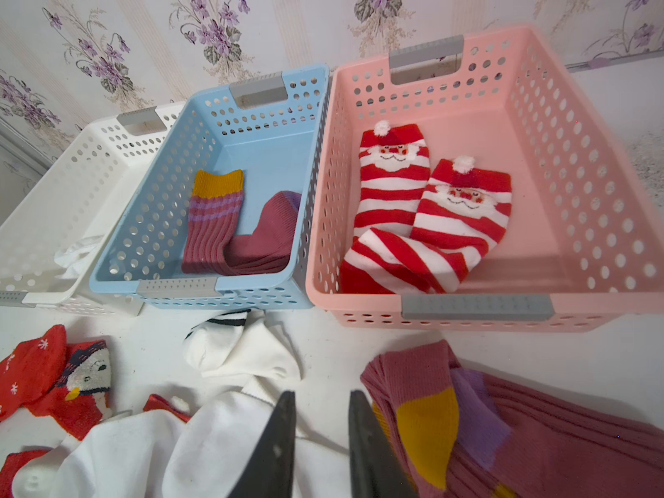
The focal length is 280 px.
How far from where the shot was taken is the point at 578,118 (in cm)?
23.3

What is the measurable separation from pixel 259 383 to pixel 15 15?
0.62 metres

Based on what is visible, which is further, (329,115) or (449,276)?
(329,115)

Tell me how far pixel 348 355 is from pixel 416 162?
21.3 centimetres

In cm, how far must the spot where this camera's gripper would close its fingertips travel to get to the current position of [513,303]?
12.9

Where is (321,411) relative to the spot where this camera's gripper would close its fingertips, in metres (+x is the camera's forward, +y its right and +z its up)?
(0.137, -0.005, -0.076)

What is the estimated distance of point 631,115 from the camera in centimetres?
31.6

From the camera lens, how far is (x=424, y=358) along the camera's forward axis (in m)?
0.20

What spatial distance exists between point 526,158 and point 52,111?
793mm

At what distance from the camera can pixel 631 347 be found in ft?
0.70

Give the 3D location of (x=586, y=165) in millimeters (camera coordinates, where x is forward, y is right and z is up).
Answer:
(225, 194, 60)

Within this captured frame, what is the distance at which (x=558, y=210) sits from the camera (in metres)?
0.26

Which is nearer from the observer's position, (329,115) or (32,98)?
(329,115)

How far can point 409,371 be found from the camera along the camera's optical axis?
0.20 m

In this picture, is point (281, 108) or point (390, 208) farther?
point (281, 108)

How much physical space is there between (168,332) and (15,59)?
1.769ft

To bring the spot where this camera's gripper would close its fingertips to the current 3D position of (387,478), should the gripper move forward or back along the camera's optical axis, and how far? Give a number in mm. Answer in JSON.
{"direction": "back", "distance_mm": 34}

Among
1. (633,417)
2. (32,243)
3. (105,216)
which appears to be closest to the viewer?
(633,417)

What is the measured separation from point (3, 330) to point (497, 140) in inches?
27.10

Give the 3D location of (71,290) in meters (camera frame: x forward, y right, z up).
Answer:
(0.249, -0.246, -0.037)

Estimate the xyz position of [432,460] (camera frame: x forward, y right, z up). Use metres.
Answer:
(0.150, 0.052, -0.103)

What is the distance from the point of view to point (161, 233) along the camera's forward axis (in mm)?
330

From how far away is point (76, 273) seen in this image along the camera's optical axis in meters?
0.32

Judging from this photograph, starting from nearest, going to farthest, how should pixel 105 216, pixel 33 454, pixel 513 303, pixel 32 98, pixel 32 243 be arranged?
pixel 513 303
pixel 33 454
pixel 32 243
pixel 105 216
pixel 32 98

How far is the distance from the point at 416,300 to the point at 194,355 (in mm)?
206

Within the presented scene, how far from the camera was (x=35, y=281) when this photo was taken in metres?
0.37

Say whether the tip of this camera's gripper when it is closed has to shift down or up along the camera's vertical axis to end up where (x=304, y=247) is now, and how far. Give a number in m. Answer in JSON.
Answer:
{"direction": "up", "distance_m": 0.052}
